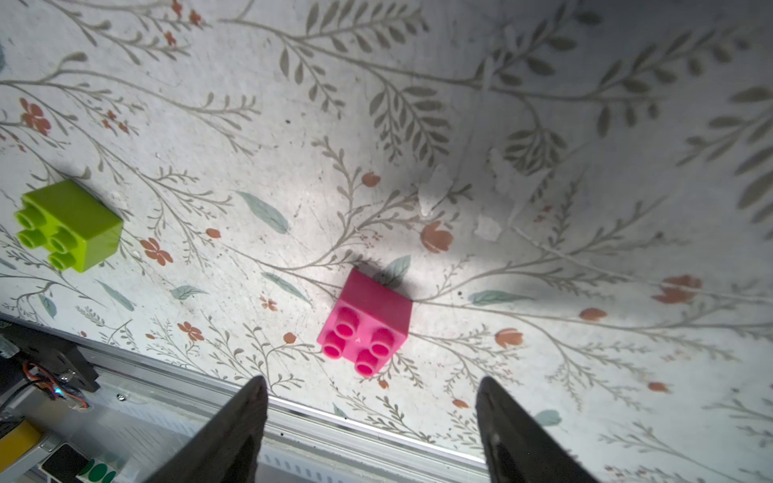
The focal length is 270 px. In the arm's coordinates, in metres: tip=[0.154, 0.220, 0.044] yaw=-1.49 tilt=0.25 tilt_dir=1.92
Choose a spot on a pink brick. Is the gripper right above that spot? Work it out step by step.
Pink brick: pixel (363, 334)
Going straight down, the gripper lands at: (387, 351)
Gap right in the image ≈ -0.011 m
Gap up in the image ≈ 0.002 m
Image right, in the arm's axes = (cos(yaw), sin(yaw)) = (cos(-1.49), sin(-1.49)) = (0.081, -0.997)
Image up, in the arm's axes = (-sin(yaw), cos(yaw)) = (0.997, 0.081)
Move = gap right × image right + gap up × image up = -0.011 × (0.081, -0.997) + 0.002 × (0.997, 0.081) = (0.001, 0.011) m
Target = tip + move = (0.154, 0.220) + (0.001, 0.011) = (0.155, 0.231) m
Length of the move = √(0.001² + 0.011²) = 0.011 m
Lined up (within 0.02 m)? 0.011 < 0.02, so yes
